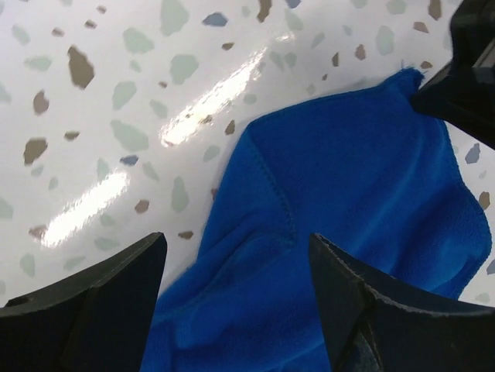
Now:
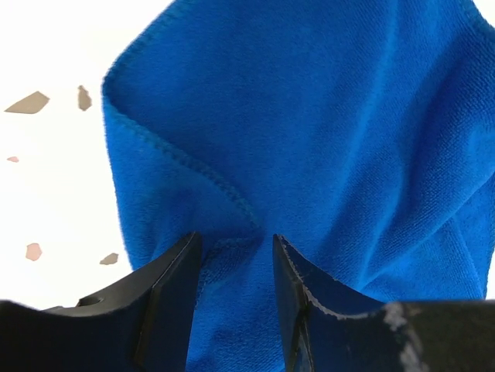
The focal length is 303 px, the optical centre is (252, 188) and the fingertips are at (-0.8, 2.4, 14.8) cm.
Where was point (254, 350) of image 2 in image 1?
[260, 344]
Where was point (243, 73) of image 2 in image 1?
[324, 154]
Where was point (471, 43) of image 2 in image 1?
[455, 193]
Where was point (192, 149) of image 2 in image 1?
[279, 181]
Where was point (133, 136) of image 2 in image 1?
[251, 157]
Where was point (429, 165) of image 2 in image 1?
[417, 253]
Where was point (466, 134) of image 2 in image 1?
[443, 242]
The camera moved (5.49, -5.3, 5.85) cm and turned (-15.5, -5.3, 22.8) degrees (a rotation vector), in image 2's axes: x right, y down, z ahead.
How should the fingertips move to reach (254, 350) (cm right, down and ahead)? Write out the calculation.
Match in image 1: (260, 344)
Lens distortion: small
With the camera's turn undone = (260, 344) rotated by (15.5, 5.3, -22.8) degrees = (326, 235)
Shift in y = 235 - 350 = -115 px
Pixels from centre = 235 - 188 = 47 px
Depth = (focal length · move down - pixels from centre · move ahead) / shift = (303 · (-5.3) - 47 · 5.85) / (-115) = (-1605.9 - 274.95) / (-115) = -1880.85 / (-115) = 16.4 cm
Right of the camera = (x - centre x) · depth / focal length = (254 - 252) · 16.4 / 303 = 0.1 cm
Down from the camera = (y - centre y) · depth / focal length = (350 - 188) · 16.4 / 303 = 8.8 cm
Offset = (right, down, depth) - fingertips = (0.1, 8.8, 16.4) - (-0.8, 2.4, 14.8) = (0.9, 6.4, 1.6) cm
Between the fingers? no
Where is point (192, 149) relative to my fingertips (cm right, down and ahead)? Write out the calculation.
Match in image 1: (279, 181)
Lens distortion: small
With the camera's turn undone = (279, 181) rotated by (15.5, 5.3, -22.8) degrees = (287, 81)
Shift in x = 287 - 192 = 95 px
Pixels from centre = 287 - 252 = 35 px
Depth = (focal length · move right - pixels from centre · move ahead) / shift = (303 · 5.49 - 35 · 5.85) / 95 = (1663.47 - 204.75) / 95 = 1458.72 / 95 = 15.4 cm
Right of the camera = (x - centre x) · depth / focal length = (192 - 252) · 15.4 / 303 = -3.0 cm
Down from the camera = (y - centre y) · depth / focal length = (149 - 188) · 15.4 / 303 = -2.0 cm
Offset = (right, down, depth) - fingertips = (-3.0, -2.0, 15.4) - (-0.8, 2.4, 14.8) = (-2.2, -4.4, 0.6) cm
Between the fingers? no
